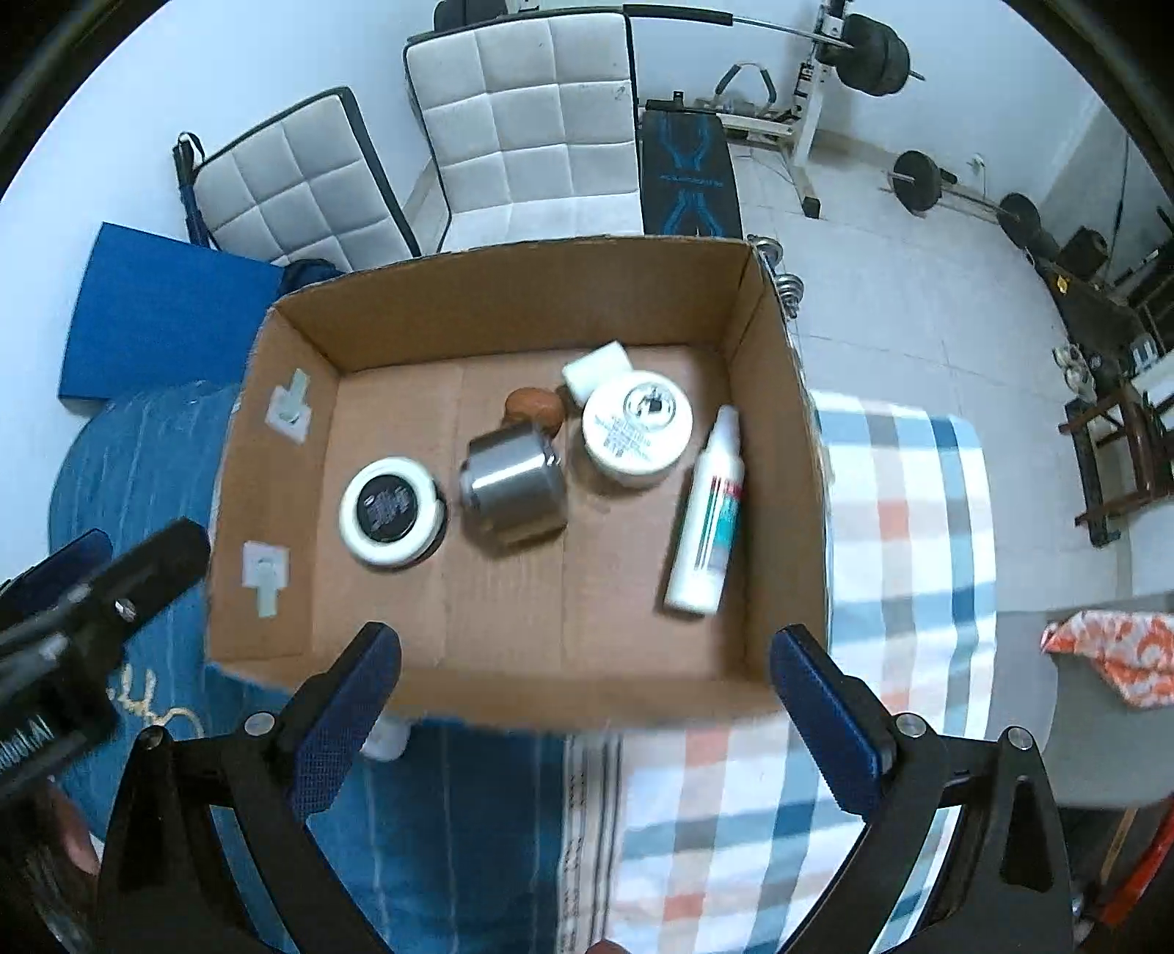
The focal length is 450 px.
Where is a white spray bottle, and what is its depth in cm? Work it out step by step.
Pixel: (708, 514)
Edge pixels: (683, 505), (738, 517)
Size in the image = sqrt((738 - 683)^2 + (517 - 505)^2) = 56 px
Actual size: about 3.3 cm
Distance = focal length * actual size / size in the image = 450 * 3.3 / 56 = 26.5 cm
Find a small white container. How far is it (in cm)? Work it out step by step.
Pixel: (599, 366)
Edge pixels: (568, 390), (624, 349)
Size in the image = sqrt((624 - 568)^2 + (390 - 349)^2) = 69 px
Actual size: about 4.5 cm
Distance = focal length * actual size / size in the image = 450 * 4.5 / 69 = 29.3 cm
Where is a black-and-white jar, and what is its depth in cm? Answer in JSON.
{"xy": [392, 509], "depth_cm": 27.2}
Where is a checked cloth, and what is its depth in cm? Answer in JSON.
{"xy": [902, 514], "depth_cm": 27.4}
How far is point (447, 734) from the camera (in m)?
0.26
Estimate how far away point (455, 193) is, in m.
0.72
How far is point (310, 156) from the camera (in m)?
0.48
